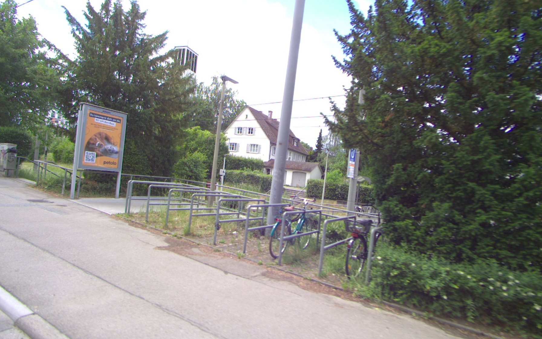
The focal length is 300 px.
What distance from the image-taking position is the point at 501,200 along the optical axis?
153 inches

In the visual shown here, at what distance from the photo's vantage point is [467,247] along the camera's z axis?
4024 millimetres

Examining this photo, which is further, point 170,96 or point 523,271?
point 170,96

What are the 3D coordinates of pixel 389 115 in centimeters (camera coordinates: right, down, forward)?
(215, -94, 550)

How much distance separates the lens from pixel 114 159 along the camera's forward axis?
10.2m

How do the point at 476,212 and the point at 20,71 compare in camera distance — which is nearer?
the point at 476,212

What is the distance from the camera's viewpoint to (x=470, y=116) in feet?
12.9

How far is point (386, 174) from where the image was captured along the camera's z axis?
5.07 metres

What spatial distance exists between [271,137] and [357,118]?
44.9 metres

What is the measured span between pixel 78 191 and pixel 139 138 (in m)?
2.78

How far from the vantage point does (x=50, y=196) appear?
30.2ft

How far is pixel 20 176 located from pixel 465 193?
17.9 meters

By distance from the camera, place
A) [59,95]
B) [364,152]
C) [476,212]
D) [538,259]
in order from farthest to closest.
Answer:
1. [59,95]
2. [364,152]
3. [476,212]
4. [538,259]

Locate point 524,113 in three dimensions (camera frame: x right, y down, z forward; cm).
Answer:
(293, -61, 351)

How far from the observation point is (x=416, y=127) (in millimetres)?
5344

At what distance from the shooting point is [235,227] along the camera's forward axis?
7400 millimetres

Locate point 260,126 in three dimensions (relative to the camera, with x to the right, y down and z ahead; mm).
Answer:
(-1760, -6716, 49247)

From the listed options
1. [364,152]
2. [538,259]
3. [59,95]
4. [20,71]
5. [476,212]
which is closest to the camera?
[538,259]

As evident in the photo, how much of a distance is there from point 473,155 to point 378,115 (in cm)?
160

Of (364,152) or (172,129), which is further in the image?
(172,129)

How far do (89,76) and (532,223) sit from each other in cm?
1244

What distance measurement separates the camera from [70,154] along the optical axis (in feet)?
188

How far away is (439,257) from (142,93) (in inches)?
414
